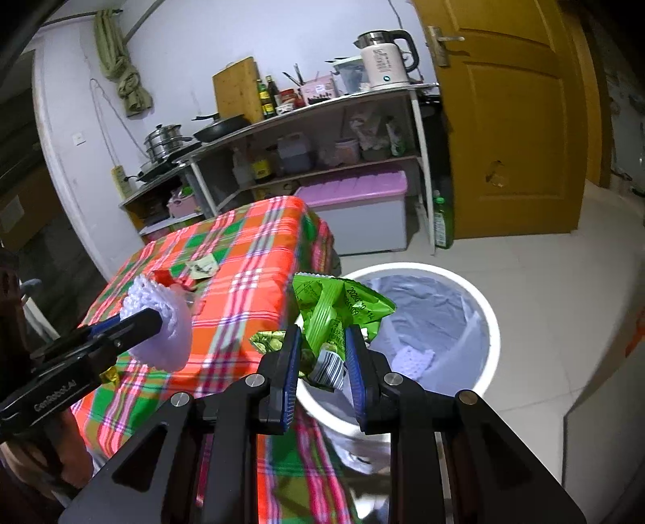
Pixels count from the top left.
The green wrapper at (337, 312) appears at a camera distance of 13.3 centimetres.
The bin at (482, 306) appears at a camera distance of 24.0 centimetres.
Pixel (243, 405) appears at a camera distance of 6.5 centimetres.
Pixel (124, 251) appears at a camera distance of 126.5 centimetres.
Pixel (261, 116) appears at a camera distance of 111.3 centimetres.
